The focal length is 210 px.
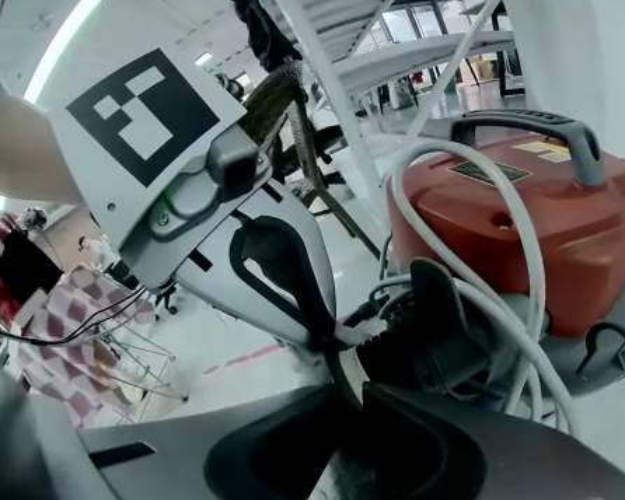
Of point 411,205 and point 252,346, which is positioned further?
point 252,346

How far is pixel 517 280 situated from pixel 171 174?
0.179m

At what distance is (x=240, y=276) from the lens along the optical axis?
0.417 feet

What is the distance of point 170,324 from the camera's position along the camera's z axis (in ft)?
4.664

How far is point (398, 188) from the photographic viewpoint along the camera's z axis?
13.3 centimetres

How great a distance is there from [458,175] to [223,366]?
0.982m

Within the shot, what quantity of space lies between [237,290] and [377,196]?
43.5 cm

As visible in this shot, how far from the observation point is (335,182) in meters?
1.488

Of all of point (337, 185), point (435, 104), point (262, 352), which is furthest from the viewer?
point (337, 185)

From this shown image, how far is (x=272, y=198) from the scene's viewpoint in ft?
0.494

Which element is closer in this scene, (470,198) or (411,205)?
(470,198)

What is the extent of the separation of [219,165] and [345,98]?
0.401 metres

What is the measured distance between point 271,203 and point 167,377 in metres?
1.312

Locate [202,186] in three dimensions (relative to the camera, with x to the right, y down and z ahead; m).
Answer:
(-0.061, -0.035, 0.115)

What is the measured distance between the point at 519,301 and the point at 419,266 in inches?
2.34

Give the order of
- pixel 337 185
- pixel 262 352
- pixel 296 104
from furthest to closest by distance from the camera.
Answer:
1. pixel 337 185
2. pixel 262 352
3. pixel 296 104

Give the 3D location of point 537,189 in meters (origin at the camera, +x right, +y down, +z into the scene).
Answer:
(0.132, -0.043, 0.085)

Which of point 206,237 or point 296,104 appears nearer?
point 206,237

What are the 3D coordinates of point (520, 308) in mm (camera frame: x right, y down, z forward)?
(105, 27, 73)

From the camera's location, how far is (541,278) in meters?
0.059

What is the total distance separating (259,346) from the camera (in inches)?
30.49

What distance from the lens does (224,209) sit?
12.8cm

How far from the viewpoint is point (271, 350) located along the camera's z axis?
726mm
